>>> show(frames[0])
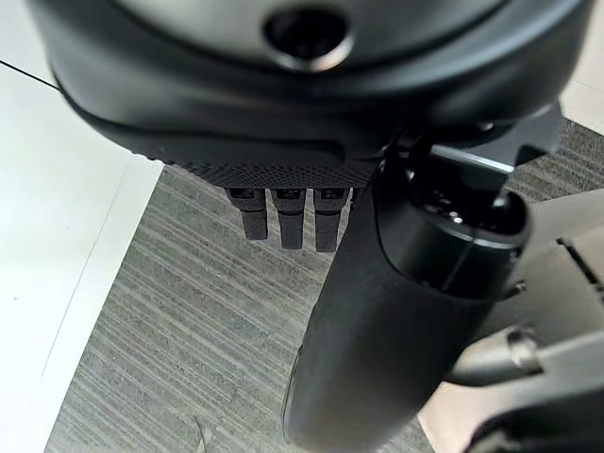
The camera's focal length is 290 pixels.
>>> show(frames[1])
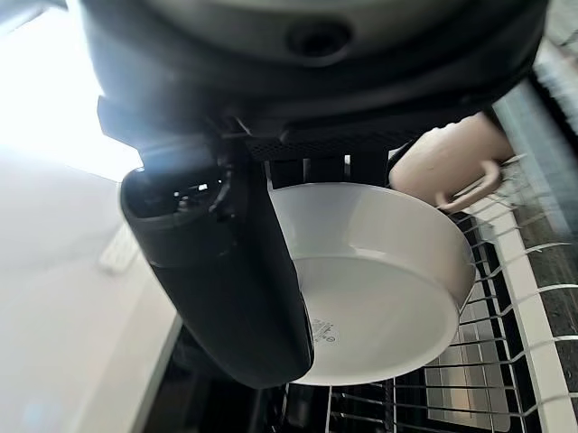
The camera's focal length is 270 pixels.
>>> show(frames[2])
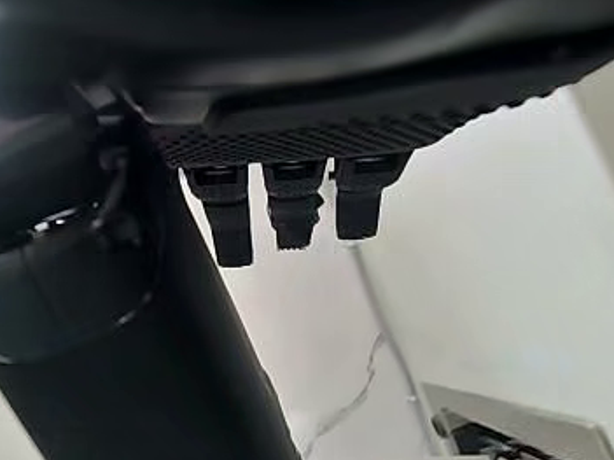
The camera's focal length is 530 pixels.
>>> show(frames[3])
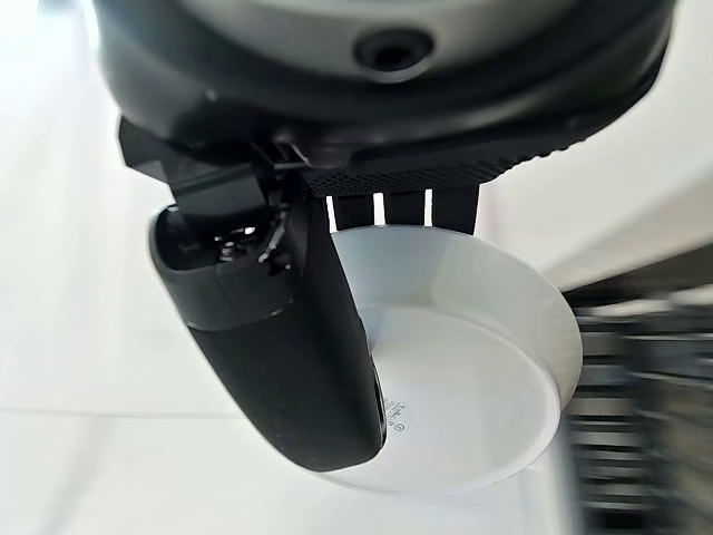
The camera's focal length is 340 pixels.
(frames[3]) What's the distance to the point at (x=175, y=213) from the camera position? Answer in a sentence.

Relative to the camera, the point at (x=175, y=213) sits at a depth of 67 millimetres.

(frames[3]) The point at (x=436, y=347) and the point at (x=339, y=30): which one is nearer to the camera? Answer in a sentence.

In the depth comparison of the point at (x=436, y=347) and the point at (x=339, y=30), the closer one is the point at (x=339, y=30).

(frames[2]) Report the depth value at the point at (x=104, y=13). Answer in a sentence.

The distance from the camera to the point at (x=104, y=13) comes out to 52 millimetres.

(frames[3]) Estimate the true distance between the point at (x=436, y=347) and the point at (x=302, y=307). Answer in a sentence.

The Euclidean distance from the point at (x=436, y=347) to the point at (x=302, y=307) measures 57 millimetres.

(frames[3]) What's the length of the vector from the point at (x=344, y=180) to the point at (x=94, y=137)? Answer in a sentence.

The distance separating the point at (x=344, y=180) and the point at (x=94, y=137) is roughly 847 millimetres.

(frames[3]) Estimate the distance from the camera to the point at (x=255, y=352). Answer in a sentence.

The point at (x=255, y=352) has a depth from the camera of 69 millimetres.

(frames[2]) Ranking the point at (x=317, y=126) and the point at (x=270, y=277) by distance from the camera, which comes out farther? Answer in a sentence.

Of the point at (x=317, y=126) and the point at (x=270, y=277), the more distant from the viewpoint is the point at (x=270, y=277).

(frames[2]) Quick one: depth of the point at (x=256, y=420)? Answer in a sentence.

The z-distance from the camera to the point at (x=256, y=420) is 77 millimetres.

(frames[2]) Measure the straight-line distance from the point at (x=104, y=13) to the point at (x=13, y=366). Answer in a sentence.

Taking depth into account, the point at (x=104, y=13) and the point at (x=13, y=366) are 44 millimetres apart.

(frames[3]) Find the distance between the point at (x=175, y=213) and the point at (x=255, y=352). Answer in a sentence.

distance from the point at (x=175, y=213) to the point at (x=255, y=352) is roughly 32 millimetres

